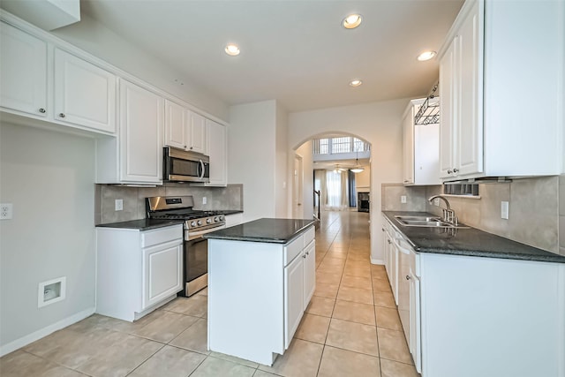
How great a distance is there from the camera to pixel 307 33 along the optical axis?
2.22 meters

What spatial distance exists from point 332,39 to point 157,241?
2.67 metres

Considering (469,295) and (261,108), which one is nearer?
(469,295)

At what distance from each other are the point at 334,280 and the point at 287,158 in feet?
7.52

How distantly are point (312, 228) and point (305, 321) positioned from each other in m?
0.87

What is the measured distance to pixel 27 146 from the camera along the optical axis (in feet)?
6.27

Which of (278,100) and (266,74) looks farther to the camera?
(278,100)

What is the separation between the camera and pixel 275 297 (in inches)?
63.9

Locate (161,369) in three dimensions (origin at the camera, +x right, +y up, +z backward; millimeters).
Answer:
(-835, -1245, -1614)

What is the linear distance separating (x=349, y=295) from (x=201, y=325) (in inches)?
64.4

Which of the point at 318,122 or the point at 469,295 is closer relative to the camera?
the point at 469,295

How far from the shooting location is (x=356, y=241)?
5.60m

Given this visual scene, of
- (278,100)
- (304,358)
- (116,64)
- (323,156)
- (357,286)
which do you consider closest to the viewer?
(304,358)

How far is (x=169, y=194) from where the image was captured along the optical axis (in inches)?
131

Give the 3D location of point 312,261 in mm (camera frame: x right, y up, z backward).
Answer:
(322, -774, -2479)

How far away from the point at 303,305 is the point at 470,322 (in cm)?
121

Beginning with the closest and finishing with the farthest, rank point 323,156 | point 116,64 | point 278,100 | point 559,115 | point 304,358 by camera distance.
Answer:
point 559,115, point 304,358, point 116,64, point 278,100, point 323,156

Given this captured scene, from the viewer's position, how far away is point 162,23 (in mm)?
2098

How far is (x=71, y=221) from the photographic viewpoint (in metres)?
2.19

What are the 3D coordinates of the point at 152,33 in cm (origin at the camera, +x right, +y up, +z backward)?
(-124, 147, -223)

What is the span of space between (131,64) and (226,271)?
2.30 metres

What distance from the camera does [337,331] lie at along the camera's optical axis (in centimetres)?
205

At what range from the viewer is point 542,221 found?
1.35 m
